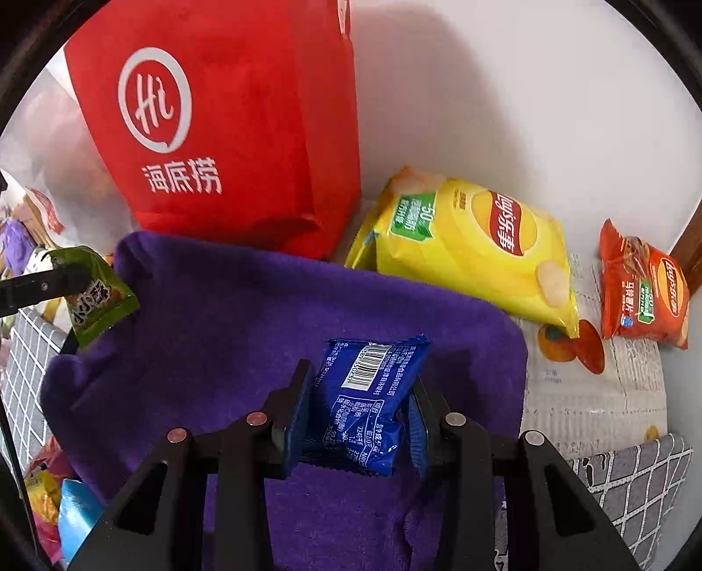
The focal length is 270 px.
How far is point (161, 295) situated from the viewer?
193 mm

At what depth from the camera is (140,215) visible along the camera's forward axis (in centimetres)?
20.2

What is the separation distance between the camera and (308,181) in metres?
0.14

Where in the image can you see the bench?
[592, 395]

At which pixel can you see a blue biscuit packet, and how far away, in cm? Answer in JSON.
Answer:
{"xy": [369, 395], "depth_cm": 9.6}

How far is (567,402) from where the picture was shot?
142mm

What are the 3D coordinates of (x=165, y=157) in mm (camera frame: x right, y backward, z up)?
(-137, -138, 101)

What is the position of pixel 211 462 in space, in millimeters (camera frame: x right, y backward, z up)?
(-44, -63, -50)

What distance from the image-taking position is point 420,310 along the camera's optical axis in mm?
158

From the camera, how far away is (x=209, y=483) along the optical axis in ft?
0.38

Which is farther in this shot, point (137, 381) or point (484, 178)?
point (484, 178)

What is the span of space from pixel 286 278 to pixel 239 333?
51mm

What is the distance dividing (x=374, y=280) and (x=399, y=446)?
10.0 centimetres

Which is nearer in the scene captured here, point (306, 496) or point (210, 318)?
point (306, 496)

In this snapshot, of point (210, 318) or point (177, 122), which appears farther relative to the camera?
point (210, 318)

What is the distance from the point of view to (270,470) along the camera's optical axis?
6.4 centimetres

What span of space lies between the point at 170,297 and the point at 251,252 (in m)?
0.09

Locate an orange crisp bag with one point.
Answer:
[641,290]

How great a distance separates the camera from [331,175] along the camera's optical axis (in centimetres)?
16.2

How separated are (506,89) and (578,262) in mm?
195
